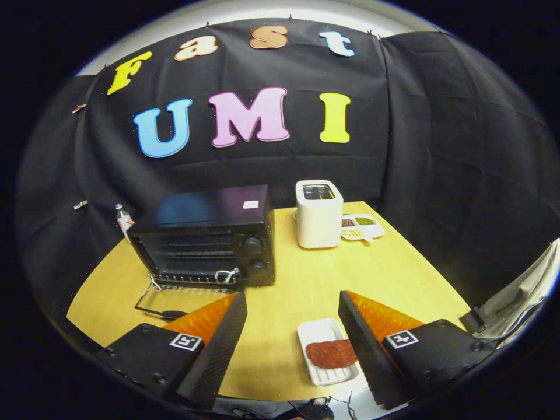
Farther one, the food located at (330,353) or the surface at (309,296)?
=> I'd go with the surface at (309,296).
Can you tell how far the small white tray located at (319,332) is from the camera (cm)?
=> It's roughly 24.8 centimetres from the lens.
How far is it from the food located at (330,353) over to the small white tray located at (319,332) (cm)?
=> It's about 5.7 centimetres.
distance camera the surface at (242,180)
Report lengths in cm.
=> It's 86.7 centimetres away.
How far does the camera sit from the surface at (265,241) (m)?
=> Roughly 0.346 metres.
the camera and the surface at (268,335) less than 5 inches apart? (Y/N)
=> N
